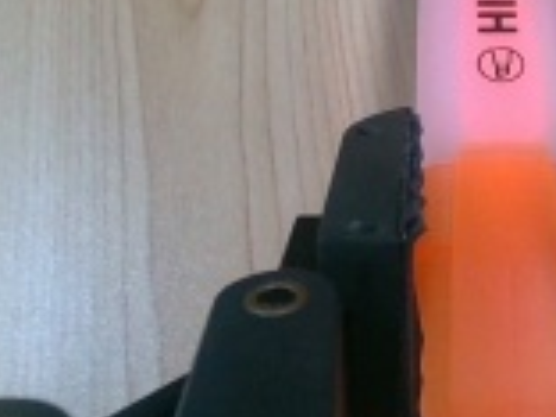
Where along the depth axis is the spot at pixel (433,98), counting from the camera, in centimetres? The range from the camera to the spot at pixel (433,98) is 9.5 cm.
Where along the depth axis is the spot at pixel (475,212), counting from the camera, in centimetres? The range from the camera to the spot at pixel (475,212) is 8.1 cm.
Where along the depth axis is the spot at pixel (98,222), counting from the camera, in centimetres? The range from the camera to the spot at pixel (98,222) is 15.8 cm.
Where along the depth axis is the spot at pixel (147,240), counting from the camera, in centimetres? The range from the camera to the spot at pixel (147,240) is 15.5 cm.
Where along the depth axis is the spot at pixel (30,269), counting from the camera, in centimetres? The range from the camera to the spot at pixel (30,269) is 15.8 cm.
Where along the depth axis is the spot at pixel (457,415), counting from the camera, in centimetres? The range from the camera to the spot at pixel (457,415) is 7.2 cm.
